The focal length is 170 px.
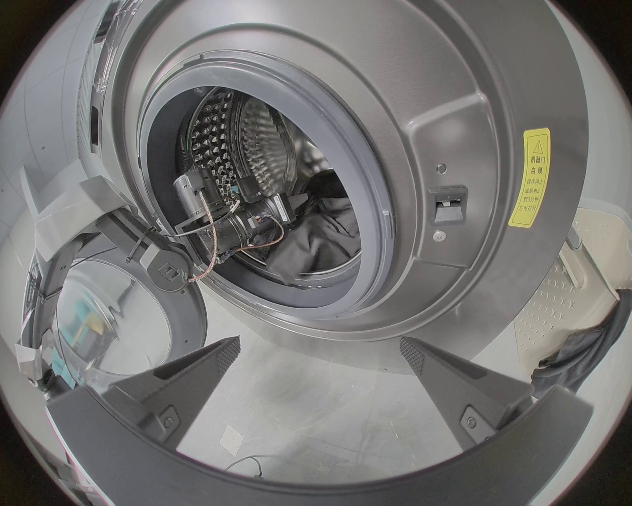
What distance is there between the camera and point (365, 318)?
0.200 m

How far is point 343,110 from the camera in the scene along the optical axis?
66mm

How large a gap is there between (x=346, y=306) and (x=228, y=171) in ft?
1.519

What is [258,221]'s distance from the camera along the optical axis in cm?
23.5

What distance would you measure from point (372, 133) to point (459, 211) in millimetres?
65

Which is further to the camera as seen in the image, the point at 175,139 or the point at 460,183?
the point at 175,139

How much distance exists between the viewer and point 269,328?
39.8cm

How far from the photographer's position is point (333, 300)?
0.717 feet

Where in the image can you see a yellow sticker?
(534, 179)

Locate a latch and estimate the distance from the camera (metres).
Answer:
[448,204], 0.080 metres

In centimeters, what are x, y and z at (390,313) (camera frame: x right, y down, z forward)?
(8.2, 6.8, 17.6)

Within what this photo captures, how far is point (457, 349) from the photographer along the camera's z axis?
0.582ft

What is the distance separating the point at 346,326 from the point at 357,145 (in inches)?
9.05

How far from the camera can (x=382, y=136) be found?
70 mm

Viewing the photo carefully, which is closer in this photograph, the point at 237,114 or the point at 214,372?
the point at 214,372

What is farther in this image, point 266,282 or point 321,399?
point 321,399

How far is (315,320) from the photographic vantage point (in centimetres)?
27.2

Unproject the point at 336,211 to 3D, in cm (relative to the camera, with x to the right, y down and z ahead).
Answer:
(4.0, -8.1, 33.0)

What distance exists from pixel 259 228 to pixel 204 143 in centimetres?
31.8
